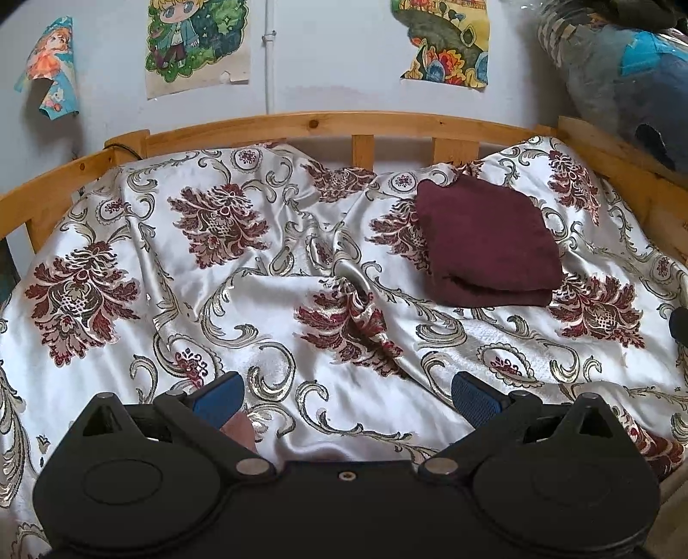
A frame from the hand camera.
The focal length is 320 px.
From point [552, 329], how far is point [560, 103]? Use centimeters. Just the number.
77.8

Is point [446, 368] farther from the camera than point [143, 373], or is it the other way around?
point [446, 368]

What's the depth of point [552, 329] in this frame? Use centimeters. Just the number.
34.4

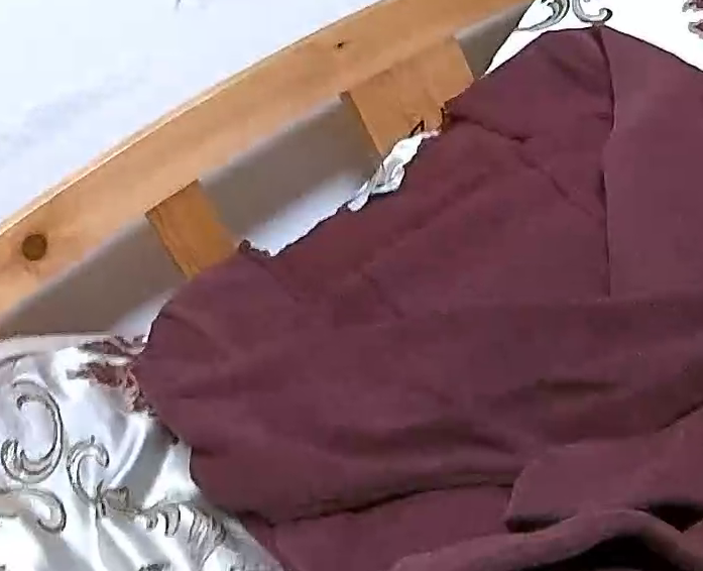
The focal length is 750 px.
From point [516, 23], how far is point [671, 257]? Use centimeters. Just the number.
37.7

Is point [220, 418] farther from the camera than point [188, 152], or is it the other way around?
point [188, 152]

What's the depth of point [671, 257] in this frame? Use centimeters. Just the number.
37.3

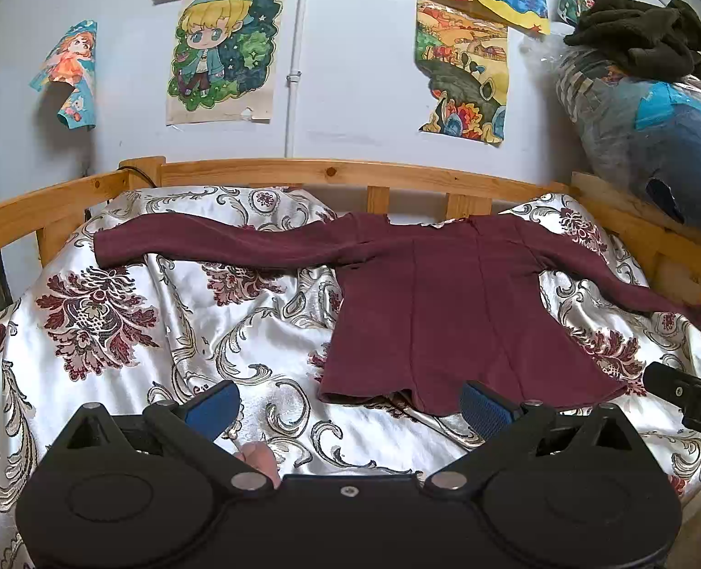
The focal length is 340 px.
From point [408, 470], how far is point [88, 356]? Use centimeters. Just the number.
30.4

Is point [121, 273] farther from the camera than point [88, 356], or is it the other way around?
point [121, 273]

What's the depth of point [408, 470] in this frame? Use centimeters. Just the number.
25.7

